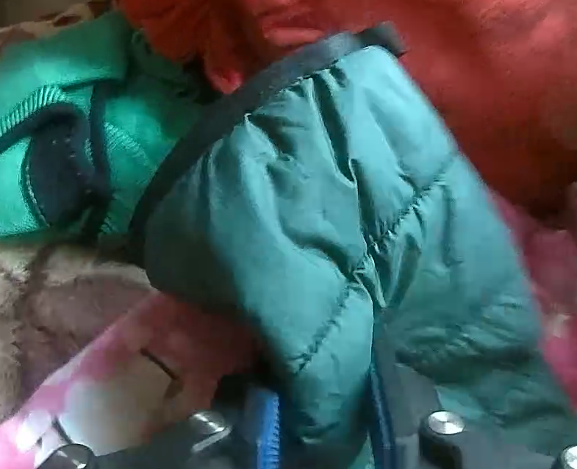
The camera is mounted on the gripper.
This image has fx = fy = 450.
From pixel 60,162 to the bright green knit garment at 33,147 it is 1.8 cm.
The distance between the lens and the bright green knit garment at 33,147 is 16.1 cm.
Along the camera's viewing axis, pixel 63,221 is 15.3 cm out.
Measured from the camera, pixel 403,412 is 8.4 cm away.
The camera is separated from pixel 570,467 by 5.9 cm.
